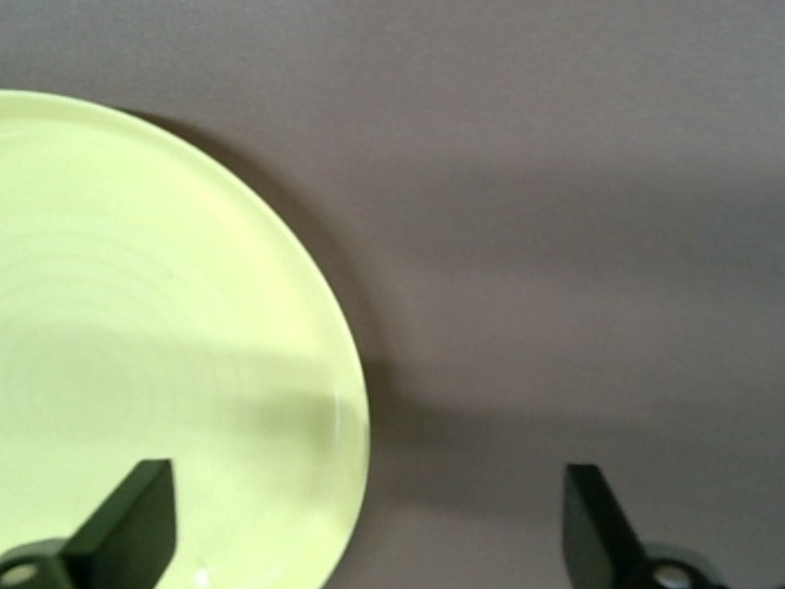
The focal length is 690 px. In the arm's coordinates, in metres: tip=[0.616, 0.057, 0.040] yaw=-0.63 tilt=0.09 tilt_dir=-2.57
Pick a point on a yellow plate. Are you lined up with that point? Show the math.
Yellow plate: at (64, 355)
Spot straight below the gripper: (388, 410)
Offset right in the picture ≈ -0.095 m
Offset up in the picture ≈ 0.018 m
Picture right, in the arm's axes = (cos(yaw), sin(yaw)) = (cos(-0.63), sin(-0.63)) = (0.808, -0.589)
Picture up, in the arm's axes = (-sin(yaw), cos(yaw)) = (0.589, 0.808)
Move = offset right × picture right + offset up × picture up = -0.095 × (0.808, -0.589) + 0.018 × (0.589, 0.808) = (-0.066, 0.070) m
Target = tip + move = (0.616, 0.057) + (-0.066, 0.070) = (0.550, 0.127) m
Length of the move = √((-0.066)² + 0.070²) = 0.096 m
Lined up (within 0.02 m)? 0.096 ≥ 0.02, so no
